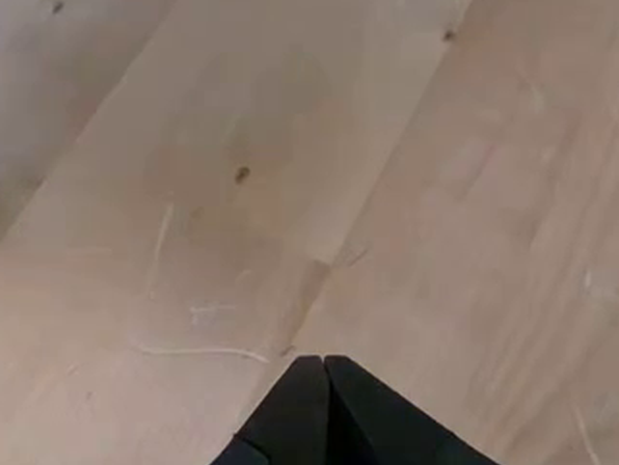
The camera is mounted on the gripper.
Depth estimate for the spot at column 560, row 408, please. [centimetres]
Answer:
Around 15.9 centimetres
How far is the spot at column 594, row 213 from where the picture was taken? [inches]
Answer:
Around 7.2 inches
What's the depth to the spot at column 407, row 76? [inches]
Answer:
Around 8.2 inches
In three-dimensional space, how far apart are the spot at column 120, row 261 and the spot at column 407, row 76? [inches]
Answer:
Around 4.2 inches
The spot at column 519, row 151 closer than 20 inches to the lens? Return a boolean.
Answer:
True
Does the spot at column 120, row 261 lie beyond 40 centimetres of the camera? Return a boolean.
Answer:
False
